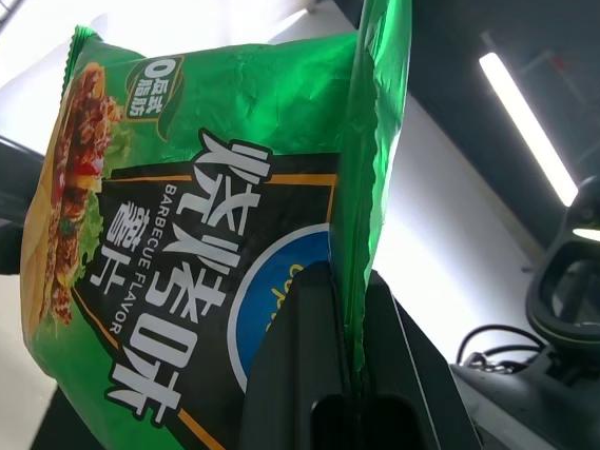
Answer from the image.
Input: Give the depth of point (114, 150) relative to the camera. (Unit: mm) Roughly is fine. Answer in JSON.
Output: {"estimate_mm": 148}
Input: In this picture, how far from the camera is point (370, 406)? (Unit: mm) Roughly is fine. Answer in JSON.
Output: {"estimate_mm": 63}
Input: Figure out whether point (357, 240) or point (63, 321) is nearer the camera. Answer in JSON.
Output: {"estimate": "point (357, 240)"}
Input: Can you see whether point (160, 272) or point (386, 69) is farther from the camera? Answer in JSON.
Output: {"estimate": "point (160, 272)"}
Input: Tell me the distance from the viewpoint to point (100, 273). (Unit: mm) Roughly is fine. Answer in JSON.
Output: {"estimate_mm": 137}
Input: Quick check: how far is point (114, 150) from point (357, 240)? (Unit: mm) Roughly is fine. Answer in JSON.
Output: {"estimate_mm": 113}
